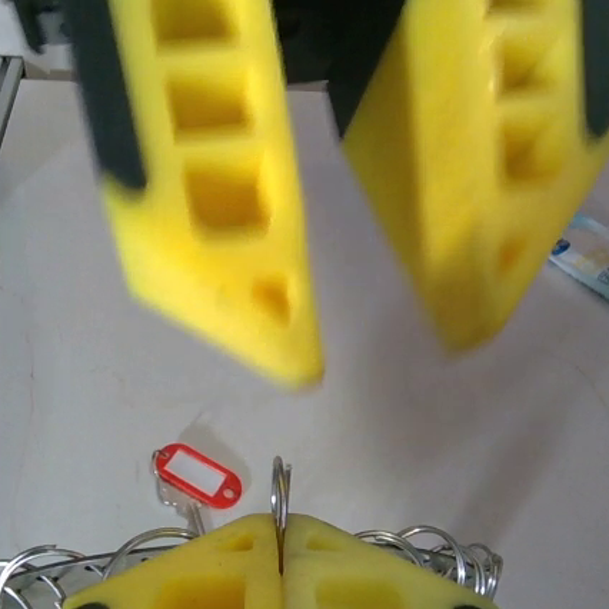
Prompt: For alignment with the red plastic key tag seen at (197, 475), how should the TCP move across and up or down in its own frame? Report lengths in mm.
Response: 42mm to the left / 119mm down

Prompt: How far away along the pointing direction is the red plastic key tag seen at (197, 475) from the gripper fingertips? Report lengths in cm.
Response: ~16.0cm

